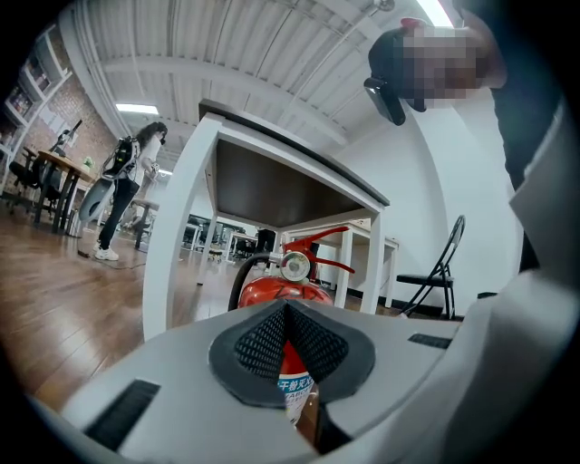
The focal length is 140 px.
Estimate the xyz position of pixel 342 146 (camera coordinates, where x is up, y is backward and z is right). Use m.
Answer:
(1.865, -2.596, 1.161)

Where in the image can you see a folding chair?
(435, 273)

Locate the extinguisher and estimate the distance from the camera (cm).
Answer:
(273,291), 16.6 cm

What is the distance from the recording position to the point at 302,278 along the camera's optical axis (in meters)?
0.17

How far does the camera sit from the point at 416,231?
1281 mm

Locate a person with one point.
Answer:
[122, 195]

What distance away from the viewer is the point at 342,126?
2.34 meters

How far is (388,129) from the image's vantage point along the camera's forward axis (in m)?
1.69

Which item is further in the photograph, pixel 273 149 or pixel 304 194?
pixel 304 194

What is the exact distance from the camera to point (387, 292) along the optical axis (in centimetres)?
135.2

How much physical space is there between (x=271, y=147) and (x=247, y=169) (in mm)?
191

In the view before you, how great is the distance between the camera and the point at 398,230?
58.53 inches

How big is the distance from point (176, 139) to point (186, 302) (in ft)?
15.47

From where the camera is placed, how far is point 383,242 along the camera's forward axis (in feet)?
1.82

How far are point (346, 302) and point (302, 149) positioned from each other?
1.71m

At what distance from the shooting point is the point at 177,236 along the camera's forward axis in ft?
0.73

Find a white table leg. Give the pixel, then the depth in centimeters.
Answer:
[177,246], 22.9 centimeters

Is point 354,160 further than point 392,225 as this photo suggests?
Yes

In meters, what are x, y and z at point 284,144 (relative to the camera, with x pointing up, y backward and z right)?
(0.251, -0.355, -0.014)

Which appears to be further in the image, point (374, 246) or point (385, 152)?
point (385, 152)

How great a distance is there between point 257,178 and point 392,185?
6.531 feet
